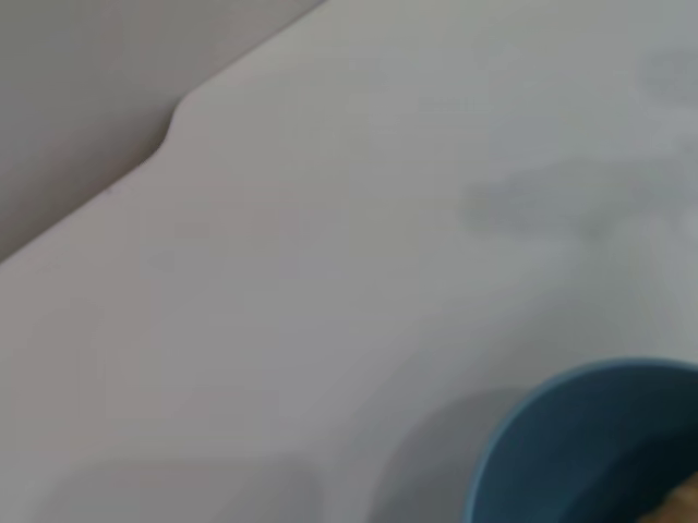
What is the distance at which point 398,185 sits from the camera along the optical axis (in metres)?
0.375

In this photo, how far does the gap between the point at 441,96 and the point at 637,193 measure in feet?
0.434

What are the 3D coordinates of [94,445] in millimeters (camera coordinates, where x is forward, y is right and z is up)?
(272, -100, -73)

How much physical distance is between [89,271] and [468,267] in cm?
18.8

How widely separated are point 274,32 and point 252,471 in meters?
0.300

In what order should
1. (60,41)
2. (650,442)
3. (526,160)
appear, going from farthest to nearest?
(526,160) > (60,41) > (650,442)

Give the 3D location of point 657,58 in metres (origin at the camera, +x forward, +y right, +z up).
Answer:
(0.471, 0.221, 0.145)

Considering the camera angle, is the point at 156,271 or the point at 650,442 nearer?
the point at 650,442

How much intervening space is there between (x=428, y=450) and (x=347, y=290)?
88 millimetres

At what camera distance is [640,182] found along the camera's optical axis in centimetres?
39.0

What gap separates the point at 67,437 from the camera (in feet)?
0.895

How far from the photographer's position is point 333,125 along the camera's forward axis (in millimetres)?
402

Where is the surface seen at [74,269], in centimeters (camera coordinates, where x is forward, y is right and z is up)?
(32.4, -12.9, -0.3)

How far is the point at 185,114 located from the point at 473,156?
17.3 centimetres

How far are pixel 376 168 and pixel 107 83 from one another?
151mm

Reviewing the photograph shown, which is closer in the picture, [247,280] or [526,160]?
[247,280]

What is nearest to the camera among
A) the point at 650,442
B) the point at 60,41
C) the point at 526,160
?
the point at 650,442

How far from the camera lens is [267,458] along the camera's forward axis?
273 millimetres

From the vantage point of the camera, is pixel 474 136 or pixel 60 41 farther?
pixel 474 136

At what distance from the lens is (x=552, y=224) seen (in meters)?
0.365

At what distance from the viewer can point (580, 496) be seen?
25.9 cm

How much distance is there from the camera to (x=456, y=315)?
12.72 inches

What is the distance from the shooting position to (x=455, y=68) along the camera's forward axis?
1.464 ft
